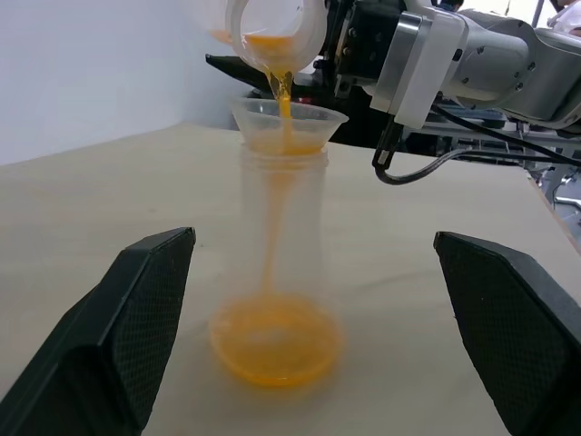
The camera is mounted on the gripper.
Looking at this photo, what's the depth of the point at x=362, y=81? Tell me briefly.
Approximately 20.0 cm.
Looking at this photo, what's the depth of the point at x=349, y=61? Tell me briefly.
Approximately 19.5 cm.
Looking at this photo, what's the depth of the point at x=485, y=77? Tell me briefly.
Approximately 22.2 cm.
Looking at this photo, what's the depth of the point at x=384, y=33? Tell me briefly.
Approximately 18.7 cm.
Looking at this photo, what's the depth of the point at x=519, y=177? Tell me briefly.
Approximately 64.0 cm.
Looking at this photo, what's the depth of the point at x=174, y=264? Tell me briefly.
Approximately 8.4 cm.
